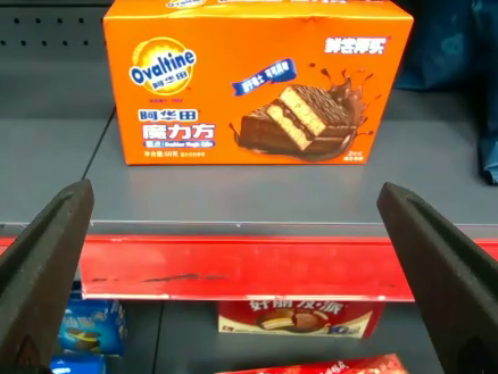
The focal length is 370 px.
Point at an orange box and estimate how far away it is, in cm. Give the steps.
Location: (255, 83)
Edges: (113, 82), (391, 82)
Size in pixels = 391 - 113 = 278 px
True size: about 18.4 cm
Distance = focal length * true size / size in pixels = 370 * 18.4 / 278 = 24.5 cm
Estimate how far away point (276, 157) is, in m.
0.274
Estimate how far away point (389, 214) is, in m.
0.118
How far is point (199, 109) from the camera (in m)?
0.253
